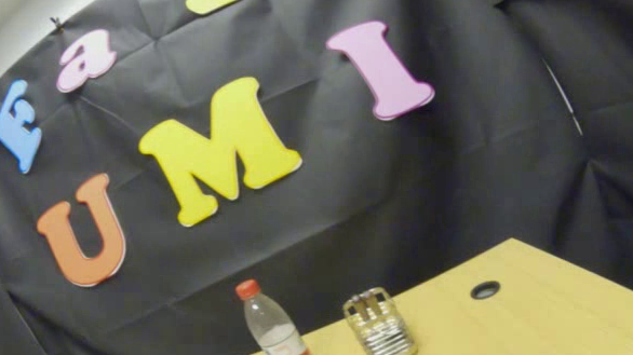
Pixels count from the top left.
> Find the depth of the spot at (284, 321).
45.6 cm
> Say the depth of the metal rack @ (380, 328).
45.9 cm
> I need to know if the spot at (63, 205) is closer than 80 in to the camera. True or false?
true
